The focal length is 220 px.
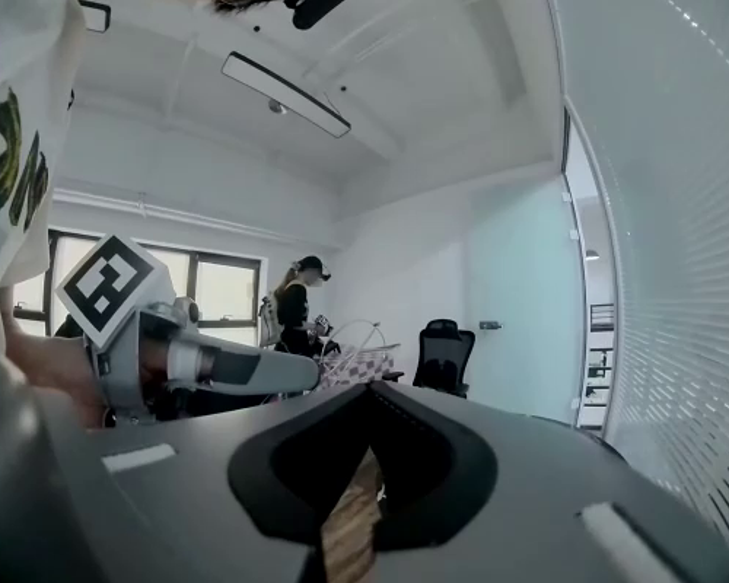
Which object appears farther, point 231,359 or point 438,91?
point 438,91

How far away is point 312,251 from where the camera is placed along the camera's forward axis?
3367mm

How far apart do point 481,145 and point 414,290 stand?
192.3 cm

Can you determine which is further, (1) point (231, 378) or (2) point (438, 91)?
(2) point (438, 91)

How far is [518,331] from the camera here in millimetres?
1776

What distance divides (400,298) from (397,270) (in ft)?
1.154

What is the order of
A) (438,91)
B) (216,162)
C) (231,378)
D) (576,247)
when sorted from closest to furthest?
1. (231,378)
2. (576,247)
3. (438,91)
4. (216,162)

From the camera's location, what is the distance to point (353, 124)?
7.069 feet

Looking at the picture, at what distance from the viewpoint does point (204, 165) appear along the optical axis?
7.029ft

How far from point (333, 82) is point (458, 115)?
5.186ft

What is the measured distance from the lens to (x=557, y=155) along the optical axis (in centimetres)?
137.6

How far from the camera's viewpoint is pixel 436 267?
2.375 metres

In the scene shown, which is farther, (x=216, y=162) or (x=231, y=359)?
(x=216, y=162)

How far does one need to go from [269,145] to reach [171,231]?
1.706 metres

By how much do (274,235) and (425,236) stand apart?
197.1 centimetres

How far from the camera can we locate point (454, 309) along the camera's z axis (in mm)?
2211

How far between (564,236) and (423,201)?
163.1 cm

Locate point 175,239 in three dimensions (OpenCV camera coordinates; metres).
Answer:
(-2.259, -0.575, 2.138)

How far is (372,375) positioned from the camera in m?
1.835

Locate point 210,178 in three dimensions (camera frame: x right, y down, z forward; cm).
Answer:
(-191.0, -135.1, 220.5)

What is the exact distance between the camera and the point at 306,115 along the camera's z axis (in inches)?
64.31

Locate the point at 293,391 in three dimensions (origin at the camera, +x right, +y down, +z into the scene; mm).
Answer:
(-51, 73, 151)

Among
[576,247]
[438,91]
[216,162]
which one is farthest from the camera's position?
[216,162]
